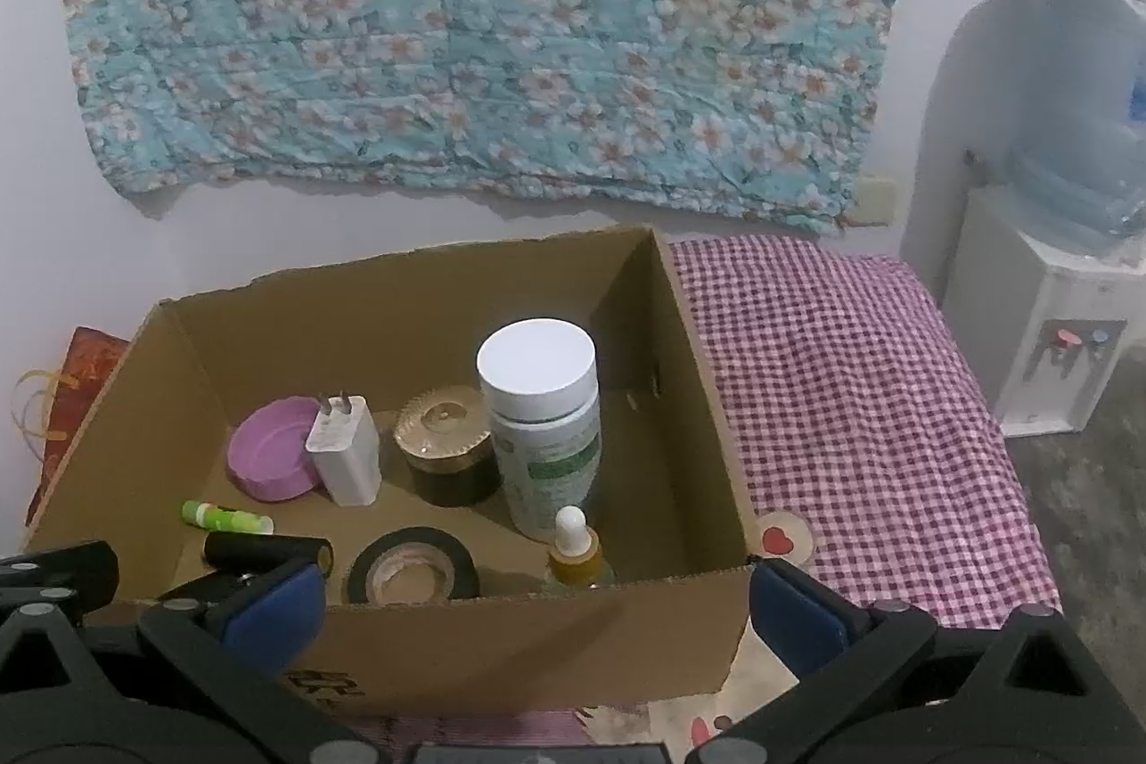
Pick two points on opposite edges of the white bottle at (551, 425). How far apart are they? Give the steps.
Physical size ≈ 4.7 cm
Edges: (493, 439), (600, 415)
Size in pixels = sqrt((600 - 493)^2 + (439 - 415)^2) = 110 px
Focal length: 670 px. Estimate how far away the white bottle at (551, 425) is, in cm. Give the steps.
Distance from the camera = focal length * physical size / size in pixels = 670 * 4.7 / 110 = 28.6 cm
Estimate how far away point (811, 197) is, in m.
0.913
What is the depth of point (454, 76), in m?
0.837
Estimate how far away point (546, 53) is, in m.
0.807
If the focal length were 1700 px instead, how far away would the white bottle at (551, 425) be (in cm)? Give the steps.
Distance from the camera = focal length * physical size / size in pixels = 1700 * 4.7 / 110 = 72.6 cm
